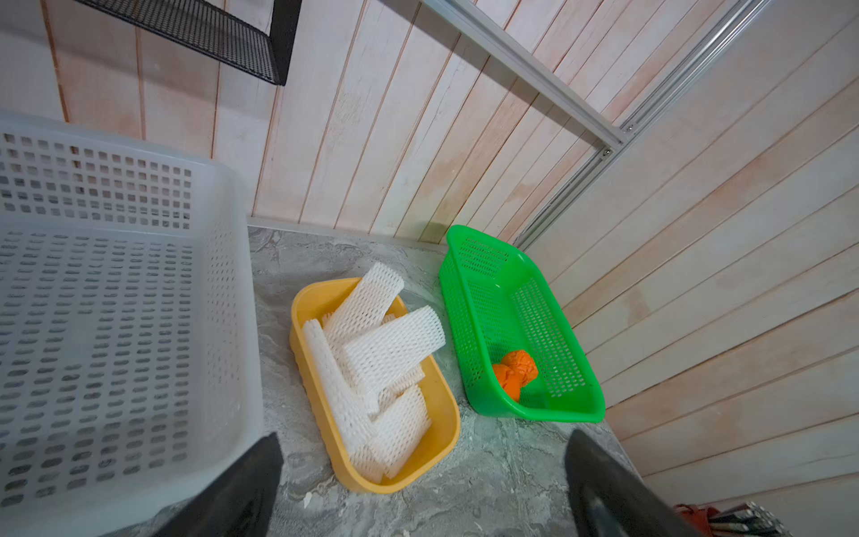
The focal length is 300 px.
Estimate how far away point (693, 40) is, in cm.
58.5
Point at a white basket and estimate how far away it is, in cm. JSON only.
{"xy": [132, 392], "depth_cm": 28.4}
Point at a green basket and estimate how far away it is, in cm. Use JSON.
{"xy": [505, 314], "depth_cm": 66.7}
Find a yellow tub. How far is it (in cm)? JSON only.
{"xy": [320, 297], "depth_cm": 40.2}
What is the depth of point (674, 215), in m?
0.619
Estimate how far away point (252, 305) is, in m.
0.287
